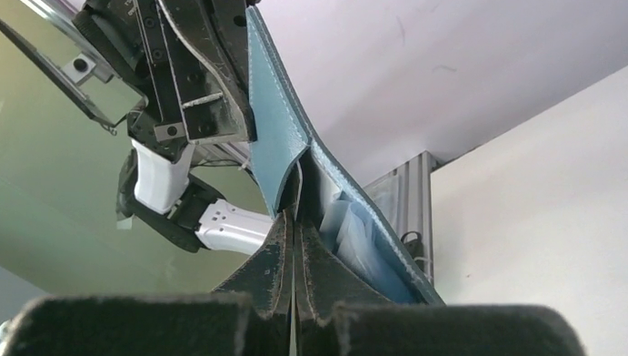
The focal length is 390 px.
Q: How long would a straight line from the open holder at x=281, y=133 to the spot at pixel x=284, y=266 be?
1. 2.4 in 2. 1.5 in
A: 1
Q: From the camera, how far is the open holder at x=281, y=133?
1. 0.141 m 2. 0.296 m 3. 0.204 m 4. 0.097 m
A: 1
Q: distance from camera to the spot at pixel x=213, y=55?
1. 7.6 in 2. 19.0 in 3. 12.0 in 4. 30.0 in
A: 1
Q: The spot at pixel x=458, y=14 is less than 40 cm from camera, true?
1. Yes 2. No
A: 2
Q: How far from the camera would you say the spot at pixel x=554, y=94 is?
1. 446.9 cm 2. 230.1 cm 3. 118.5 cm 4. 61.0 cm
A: 4
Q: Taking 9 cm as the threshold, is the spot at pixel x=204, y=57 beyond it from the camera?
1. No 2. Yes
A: 2
